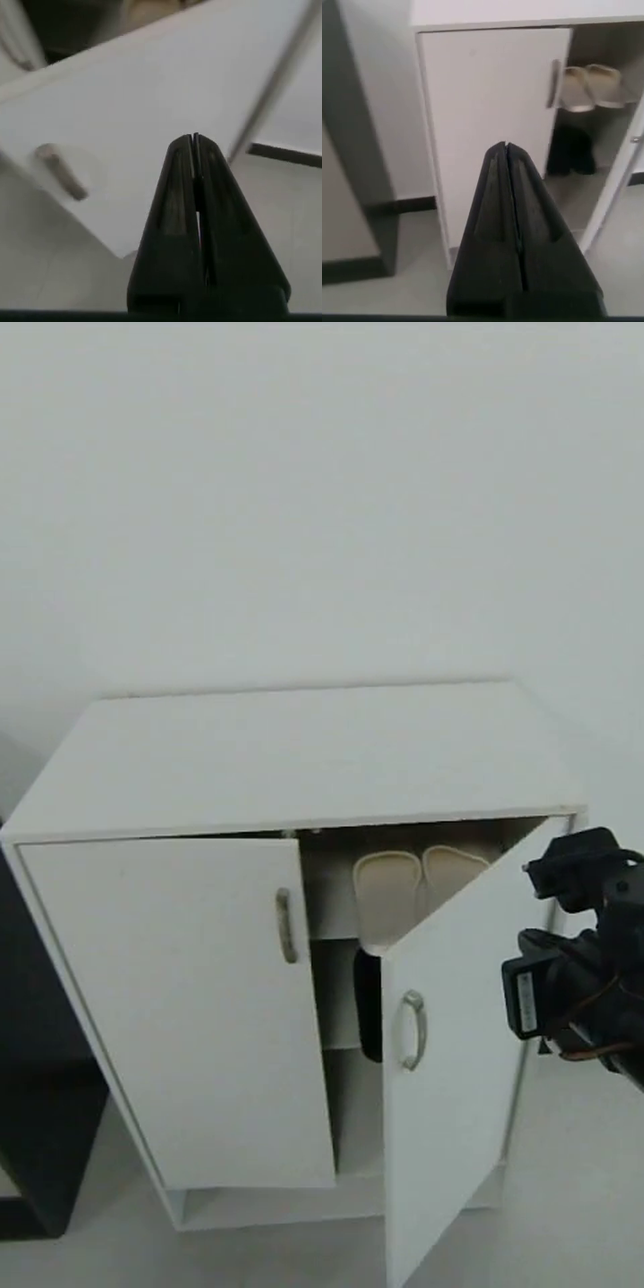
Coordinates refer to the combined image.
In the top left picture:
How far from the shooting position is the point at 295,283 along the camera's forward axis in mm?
920

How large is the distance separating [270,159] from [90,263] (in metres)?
0.75

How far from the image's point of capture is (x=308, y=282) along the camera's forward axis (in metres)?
0.93

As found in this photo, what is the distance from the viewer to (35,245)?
100.9 centimetres

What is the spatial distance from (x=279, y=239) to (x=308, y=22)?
2.837 feet

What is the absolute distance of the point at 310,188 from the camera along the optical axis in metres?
1.06

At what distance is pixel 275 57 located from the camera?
1.029 ft

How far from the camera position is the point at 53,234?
1.02 metres

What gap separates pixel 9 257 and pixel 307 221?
1.03 m

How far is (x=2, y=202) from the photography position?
107.1 cm

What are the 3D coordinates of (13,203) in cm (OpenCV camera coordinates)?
(-52.8, 15.3, 106.9)

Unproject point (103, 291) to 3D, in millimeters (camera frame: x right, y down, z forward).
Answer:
(-184, 419, 944)

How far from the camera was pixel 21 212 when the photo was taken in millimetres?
1054

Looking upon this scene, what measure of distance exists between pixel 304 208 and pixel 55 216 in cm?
88.6

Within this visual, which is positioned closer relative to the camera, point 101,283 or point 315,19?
point 315,19
